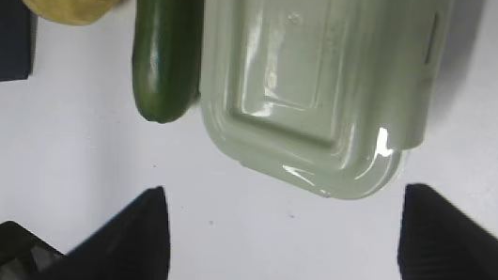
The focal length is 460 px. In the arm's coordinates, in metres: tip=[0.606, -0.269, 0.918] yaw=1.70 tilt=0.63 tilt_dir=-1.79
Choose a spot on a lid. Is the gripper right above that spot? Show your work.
Lid: at (328, 4)
Where the gripper would land: (378, 154)
Error right in the image ≈ -0.022 m
Error up in the image ≈ 0.055 m
Image right, in the arm's axes = (cos(yaw), sin(yaw)) = (cos(1.70), sin(1.70)) = (-0.129, 0.992)
Image up, in the arm's axes = (-sin(yaw), cos(yaw)) = (-0.992, -0.129)
Move = error right × image right + error up × image up = -0.022 × (-0.129, 0.992) + 0.055 × (-0.992, -0.129) = (-0.052, -0.029) m
Goal = tip + move = (0.606, -0.269) + (-0.052, -0.029) = (0.554, -0.298) m
Distance to move = √((-0.052)² + (-0.029)²) = 0.060 m
Lined up (within 0.02 m)? 0.060 ≥ 0.02, so no
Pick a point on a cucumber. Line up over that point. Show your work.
Cucumber: at (169, 23)
Where the gripper would land: (378, 154)
Error right in the image ≈ -0.132 m
Error up in the image ≈ 0.047 m
Image right, in the arm's axes = (cos(yaw), sin(yaw)) = (cos(1.70), sin(1.70)) = (-0.129, 0.992)
Image up, in the arm's axes = (-sin(yaw), cos(yaw)) = (-0.992, -0.129)
Move = error right × image right + error up × image up = -0.132 × (-0.129, 0.992) + 0.047 × (-0.992, -0.129) = (-0.030, -0.137) m
Goal = tip + move = (0.606, -0.269) + (-0.030, -0.137) = (0.576, -0.406) m
Distance to move = √((-0.030)² + (-0.137)²) = 0.140 m
Lined up to begin with (within 0.02 m)? 0.140 ≥ 0.02, so no
